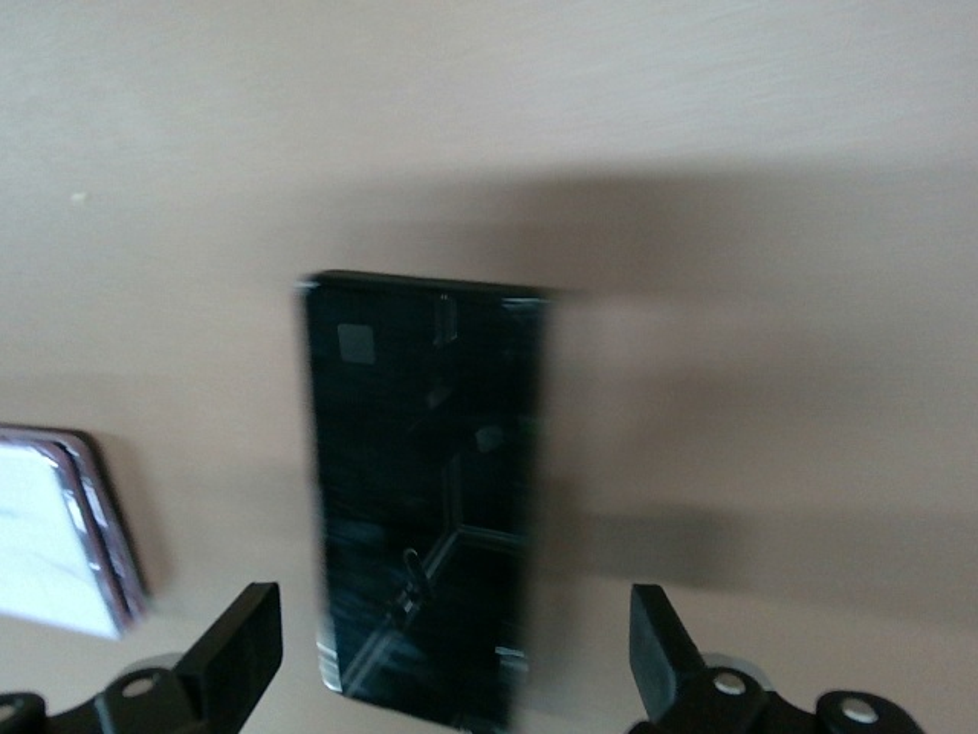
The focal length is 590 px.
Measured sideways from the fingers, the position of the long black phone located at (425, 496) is 0.9cm left.
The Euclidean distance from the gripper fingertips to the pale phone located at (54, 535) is 17.2cm.
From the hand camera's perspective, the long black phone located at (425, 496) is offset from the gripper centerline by 2.8cm up.
